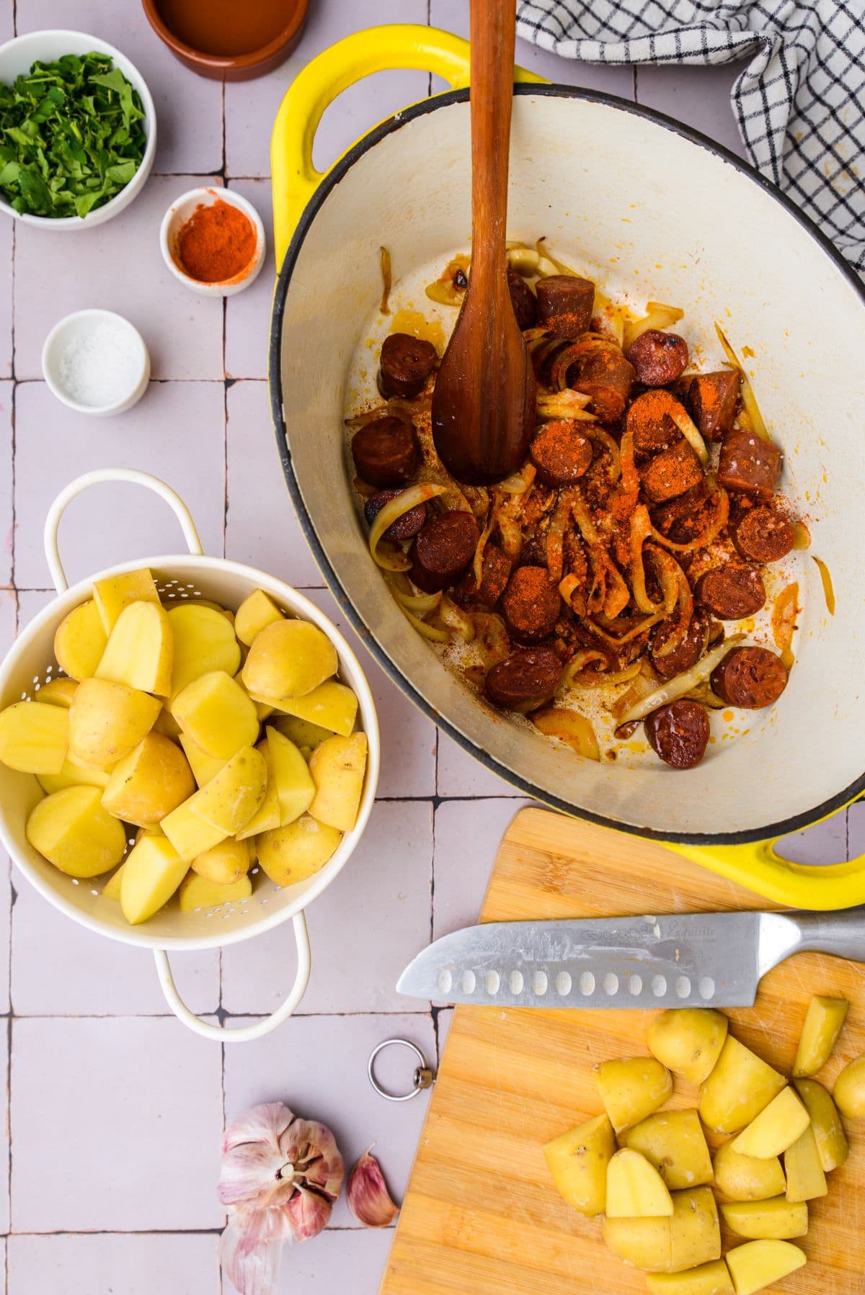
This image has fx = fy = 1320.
I'm about to grab the small white bowl of paprika at (213,241). How wide is it? I need it in cm. -> 5.0 cm.
I need the length of the raw potato piece at (582,1164). I need it in cm. -> 4.2 cm.
What's the actual width across the yellow potato wedge at (77,833)? I need it in cm. -> 3.8 cm.
Any idea how wide the small white bowl of salt at (96,363) is? I need it in cm. -> 5.0 cm.
